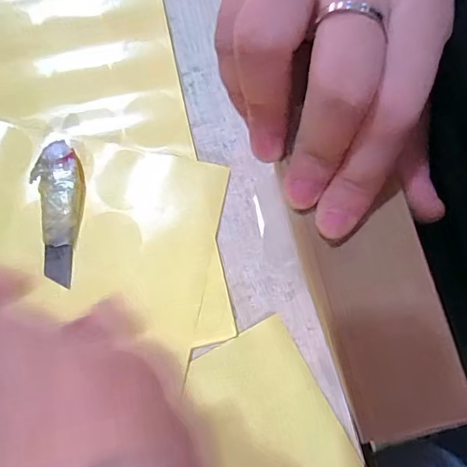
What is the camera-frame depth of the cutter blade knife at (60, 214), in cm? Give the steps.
Opposite edges: (47, 144), (70, 287)
Real size across the line of sight: about 10.0 cm
Size in the image = sqrt((70 - 47)^2 + (287 - 144)^2) = 145 px
Focal length: about 460 px
Distance = focal length * real size / size in the image = 460 * 10.0 / 145 = 31.7 cm
